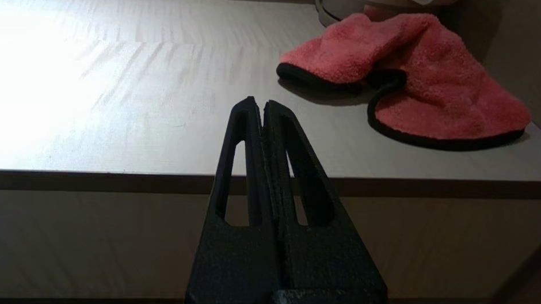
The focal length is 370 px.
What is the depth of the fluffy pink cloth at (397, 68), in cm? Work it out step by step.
Actual size ~ 19.0 cm
Edge pixels: (327, 29), (518, 136)
Size in the image = sqrt((518 - 327)**2 + (136 - 29)**2) = 219 px
Depth = focal length * actual size / size in the image = 370 * 19.0 / 219 = 32.1 cm
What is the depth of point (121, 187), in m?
0.256
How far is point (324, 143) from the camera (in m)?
0.290
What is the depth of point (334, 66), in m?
0.318
